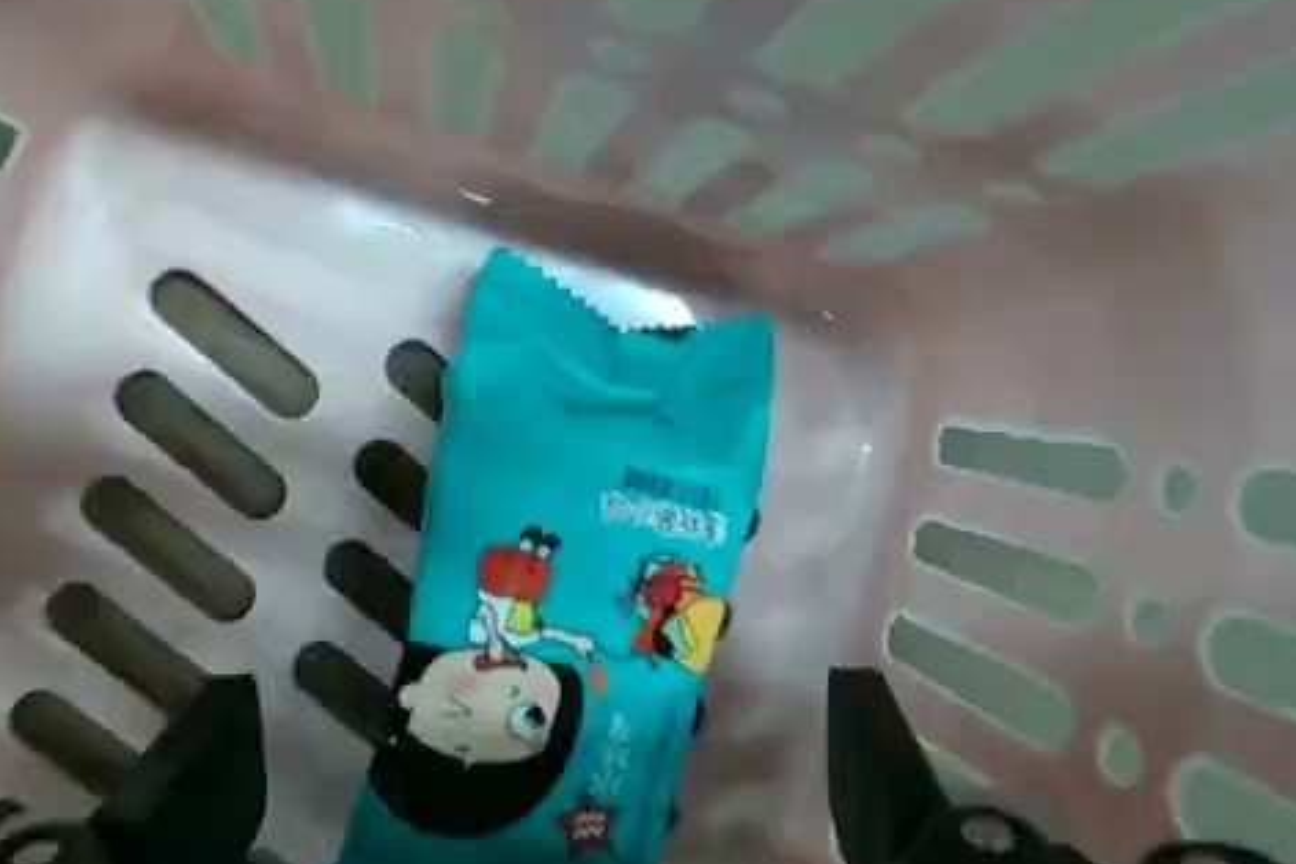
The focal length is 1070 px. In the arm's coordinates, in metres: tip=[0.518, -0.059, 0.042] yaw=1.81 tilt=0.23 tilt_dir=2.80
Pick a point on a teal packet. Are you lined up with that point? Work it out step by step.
Teal packet: at (557, 614)
Going straight down, the gripper lands at: (553, 688)
Offset right in the image ~ 0.000 m
Offset up in the image ~ 0.011 m
Image right, in the arm's axes = (cos(yaw), sin(yaw)) = (cos(1.81), sin(1.81)) = (-0.237, 0.972)
Image up, in the arm's axes = (-sin(yaw), cos(yaw)) = (-0.972, -0.237)
Move = offset right * image right + offset up * image up = 0.000 * (-0.237, 0.972) + 0.011 * (-0.972, -0.237) = (-0.011, -0.003) m
Goal = tip + move = (0.518, -0.059) + (-0.011, -0.003) = (0.507, -0.062) m
Distance to move = sqrt((-0.011)**2 + (-0.003)**2) = 0.011 m
Lined up (within 0.02 m)? 0.011 < 0.02, so yes
